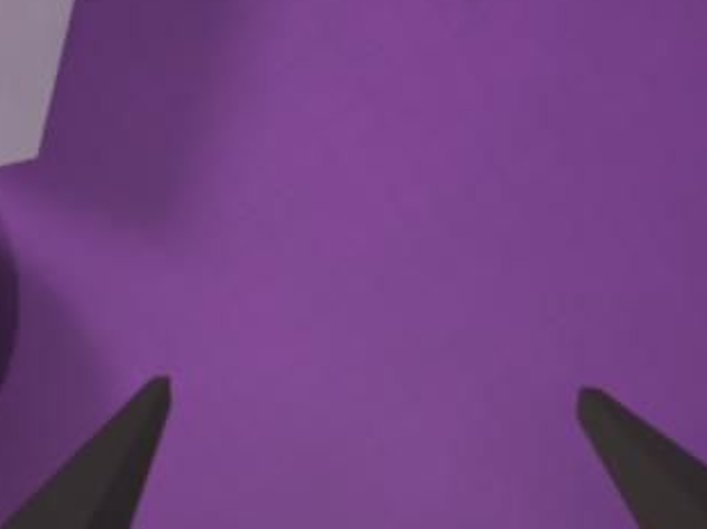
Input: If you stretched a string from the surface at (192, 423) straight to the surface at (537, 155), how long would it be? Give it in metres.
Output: It comes to 0.130 metres.
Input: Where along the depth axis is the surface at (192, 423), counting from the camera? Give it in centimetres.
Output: The surface at (192, 423) sits about 19.2 centimetres away.
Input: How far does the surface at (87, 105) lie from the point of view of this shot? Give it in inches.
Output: That's 6.4 inches.
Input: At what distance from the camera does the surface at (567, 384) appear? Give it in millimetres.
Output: Approximately 191 millimetres.
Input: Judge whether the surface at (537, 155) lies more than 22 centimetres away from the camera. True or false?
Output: false
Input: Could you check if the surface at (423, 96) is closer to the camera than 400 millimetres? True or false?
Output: true
